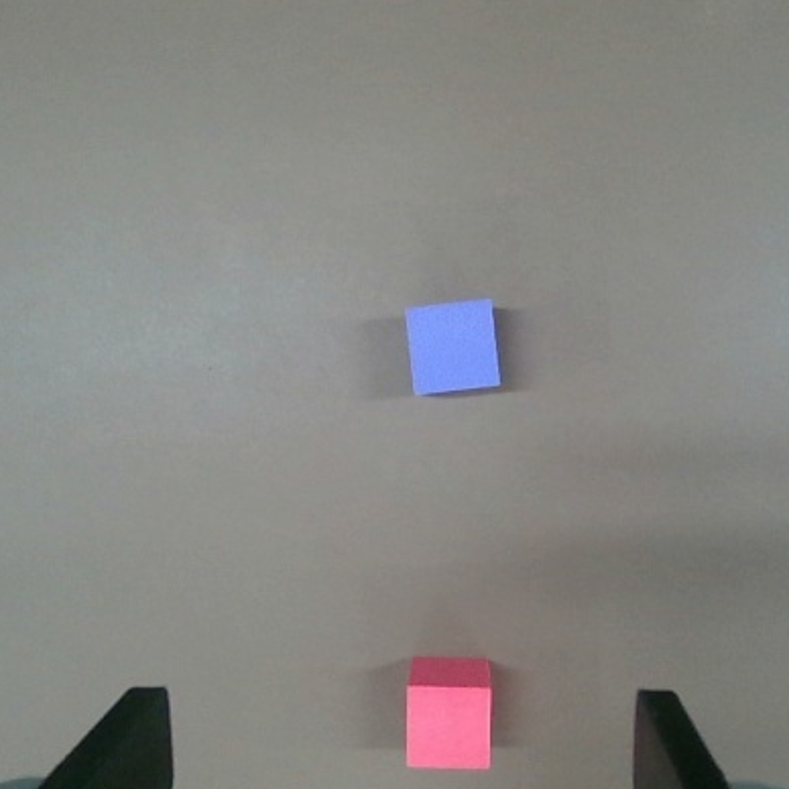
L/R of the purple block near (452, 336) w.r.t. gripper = right
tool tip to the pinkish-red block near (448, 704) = 16.8 inches
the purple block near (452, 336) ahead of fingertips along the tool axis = 15.3 inches
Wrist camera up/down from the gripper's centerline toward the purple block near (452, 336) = up
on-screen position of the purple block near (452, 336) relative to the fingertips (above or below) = above
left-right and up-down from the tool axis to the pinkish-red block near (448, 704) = right by 0.3 inches and down by 6.5 inches
